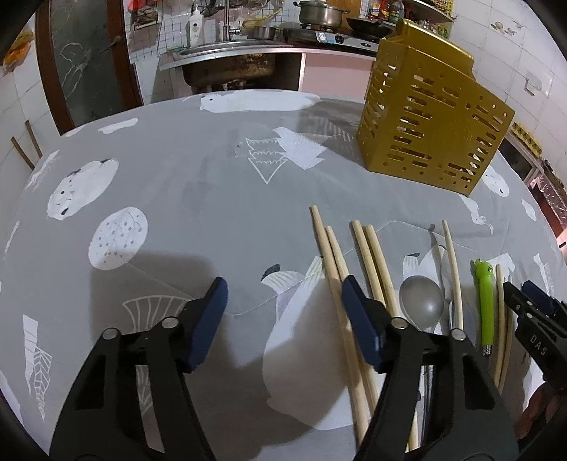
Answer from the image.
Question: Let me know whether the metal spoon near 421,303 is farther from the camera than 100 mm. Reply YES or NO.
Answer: YES

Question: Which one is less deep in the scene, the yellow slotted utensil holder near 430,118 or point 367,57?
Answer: The yellow slotted utensil holder near 430,118 and point 367,57 differ in depth, and the closer of them is the yellow slotted utensil holder near 430,118.

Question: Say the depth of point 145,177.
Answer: Point 145,177 sits 175 mm from the camera.

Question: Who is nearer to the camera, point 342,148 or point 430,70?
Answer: Of point 342,148 and point 430,70, the camera is closer to point 430,70.

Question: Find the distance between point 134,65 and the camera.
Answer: The camera is separated from point 134,65 by 794 mm.

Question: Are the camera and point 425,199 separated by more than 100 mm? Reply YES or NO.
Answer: YES

